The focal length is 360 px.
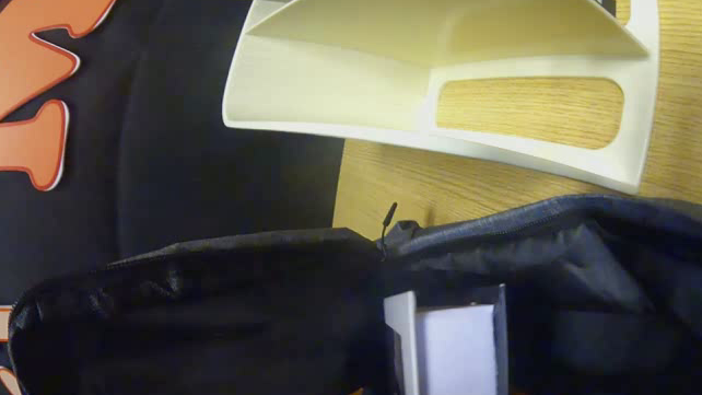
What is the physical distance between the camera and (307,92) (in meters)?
0.283

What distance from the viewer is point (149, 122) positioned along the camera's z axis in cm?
39.5

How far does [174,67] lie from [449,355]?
1.508 ft

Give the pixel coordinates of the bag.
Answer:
[641, 288]

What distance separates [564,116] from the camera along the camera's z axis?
0.183 metres

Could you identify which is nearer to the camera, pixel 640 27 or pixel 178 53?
pixel 640 27

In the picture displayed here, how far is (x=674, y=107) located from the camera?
11.6 cm

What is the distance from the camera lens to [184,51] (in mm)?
378

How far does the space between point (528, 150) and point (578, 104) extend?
0.050 metres

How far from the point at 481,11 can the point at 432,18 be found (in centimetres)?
3.6

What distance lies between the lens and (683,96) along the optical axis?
0.109m

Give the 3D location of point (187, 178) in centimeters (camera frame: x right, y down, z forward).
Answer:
(-22.7, -3.7, 45.2)

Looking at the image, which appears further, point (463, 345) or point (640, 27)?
point (640, 27)

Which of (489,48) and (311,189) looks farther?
(311,189)

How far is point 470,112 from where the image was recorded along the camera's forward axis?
0.268m

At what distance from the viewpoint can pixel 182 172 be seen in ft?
1.465

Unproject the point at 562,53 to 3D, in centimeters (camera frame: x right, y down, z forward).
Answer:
(12.5, -11.1, 17.7)

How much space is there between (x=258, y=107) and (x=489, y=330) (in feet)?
0.820
